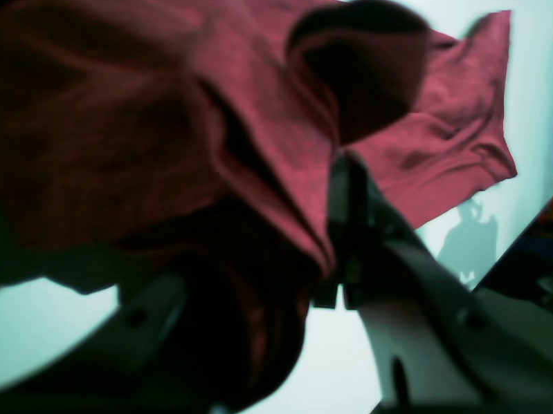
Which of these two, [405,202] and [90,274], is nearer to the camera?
[90,274]

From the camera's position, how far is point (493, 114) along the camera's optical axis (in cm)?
43.6

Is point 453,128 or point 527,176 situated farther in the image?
point 527,176

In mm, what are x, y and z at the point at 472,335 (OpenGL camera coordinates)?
(32, -21, -59)

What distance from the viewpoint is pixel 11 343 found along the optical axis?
5.80 inches

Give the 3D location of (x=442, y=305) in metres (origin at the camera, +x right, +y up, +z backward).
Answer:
(0.030, -0.018, -0.065)

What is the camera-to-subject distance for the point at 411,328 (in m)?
0.072

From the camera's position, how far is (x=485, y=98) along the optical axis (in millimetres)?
407

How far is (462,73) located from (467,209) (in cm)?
15.8

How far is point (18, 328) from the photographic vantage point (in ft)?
0.487

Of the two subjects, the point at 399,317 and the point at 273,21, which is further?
the point at 273,21

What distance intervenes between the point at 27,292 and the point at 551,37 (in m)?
0.835

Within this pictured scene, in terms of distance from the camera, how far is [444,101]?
34.0 cm

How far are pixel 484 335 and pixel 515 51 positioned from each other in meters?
0.583

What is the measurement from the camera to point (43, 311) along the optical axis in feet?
0.501

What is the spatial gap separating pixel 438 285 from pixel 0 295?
149mm

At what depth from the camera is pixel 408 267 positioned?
7.4 cm

